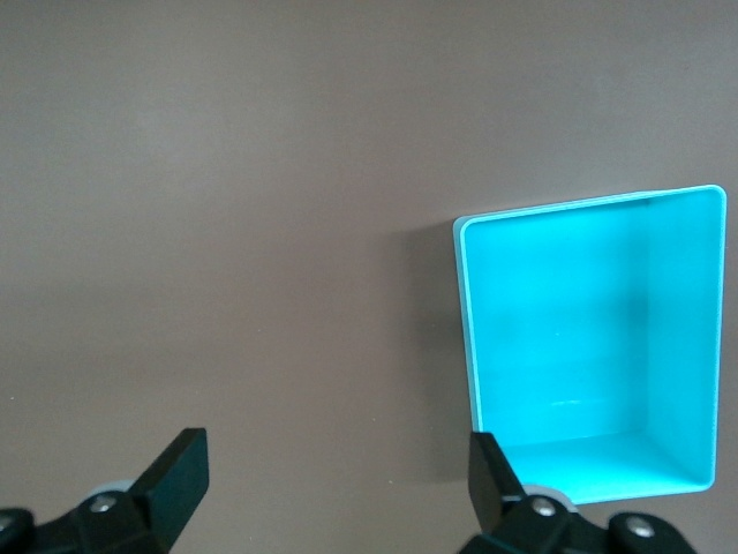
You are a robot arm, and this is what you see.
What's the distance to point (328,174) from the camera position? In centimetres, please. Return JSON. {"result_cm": 49.8}
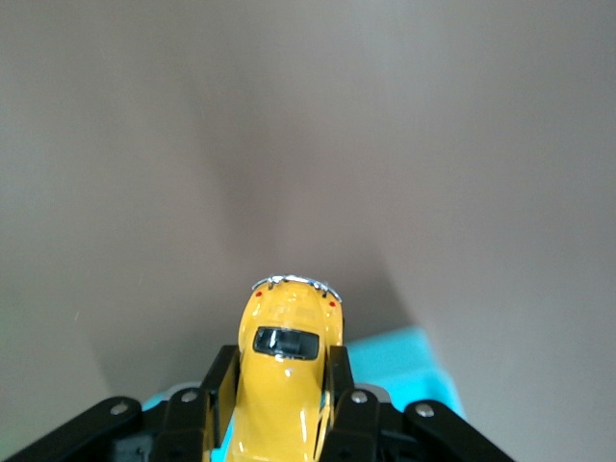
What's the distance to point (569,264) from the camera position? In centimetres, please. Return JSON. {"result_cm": 30.9}
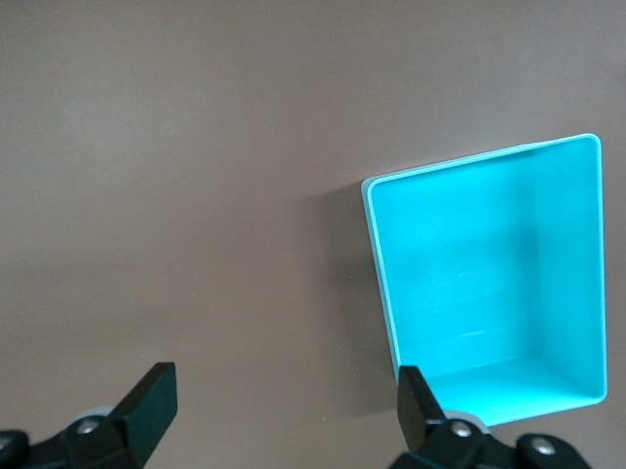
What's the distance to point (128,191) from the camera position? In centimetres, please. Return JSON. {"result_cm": 46.5}
